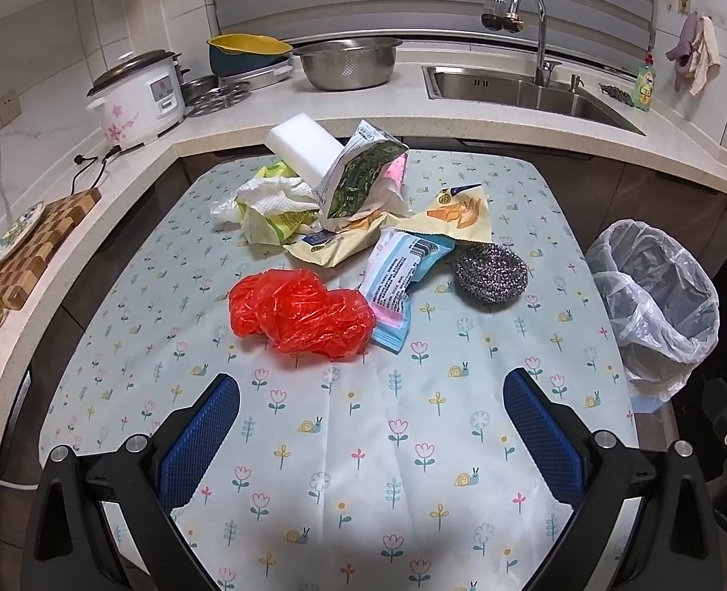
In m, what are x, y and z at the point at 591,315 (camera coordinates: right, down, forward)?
(0.249, 0.026, 0.291)

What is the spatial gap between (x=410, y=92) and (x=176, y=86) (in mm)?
598

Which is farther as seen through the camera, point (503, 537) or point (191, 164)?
point (191, 164)

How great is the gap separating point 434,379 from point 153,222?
61.6 centimetres

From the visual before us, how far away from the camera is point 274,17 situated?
2.594 feet

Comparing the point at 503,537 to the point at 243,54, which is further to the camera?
the point at 243,54

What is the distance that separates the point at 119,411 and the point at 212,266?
226 mm

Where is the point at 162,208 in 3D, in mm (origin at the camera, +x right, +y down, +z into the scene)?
(-438, -183, 590)

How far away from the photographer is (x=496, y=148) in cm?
53.3

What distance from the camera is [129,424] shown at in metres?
0.26

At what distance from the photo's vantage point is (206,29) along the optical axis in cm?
77.9

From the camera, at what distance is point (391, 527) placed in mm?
197

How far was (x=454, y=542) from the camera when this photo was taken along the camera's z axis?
0.18m

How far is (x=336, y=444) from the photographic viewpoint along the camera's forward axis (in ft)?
0.81

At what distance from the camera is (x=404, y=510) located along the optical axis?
0.674 ft

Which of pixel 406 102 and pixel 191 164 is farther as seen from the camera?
pixel 191 164

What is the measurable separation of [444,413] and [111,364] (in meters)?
0.38

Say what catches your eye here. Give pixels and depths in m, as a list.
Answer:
- white flower-printed rice cooker (138,99): 0.519 m
- steel wool scrubber (492,272): 0.305 m
- flower-printed tablecloth (368,463): 0.233 m
- crumpled red plastic bag (303,316): 0.260 m
